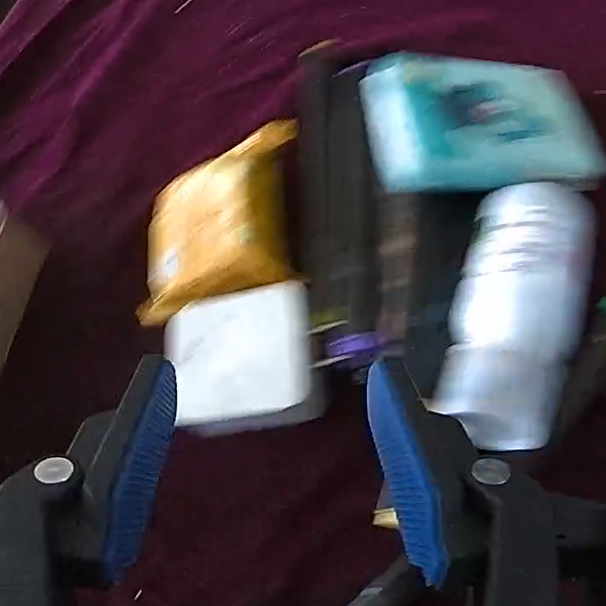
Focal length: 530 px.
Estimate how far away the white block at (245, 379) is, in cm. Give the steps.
Physical span ≈ 5.2 cm
Edges: (229, 295), (255, 430)
Apparent span = √((255 - 229)² + (430 - 295)²) = 137 px
Depth = focal length × physical span / apparent span = 530 × 5.2 / 137 = 20.1 cm
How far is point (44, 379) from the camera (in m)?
0.253
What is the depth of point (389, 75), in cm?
19.5
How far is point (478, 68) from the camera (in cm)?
19.2
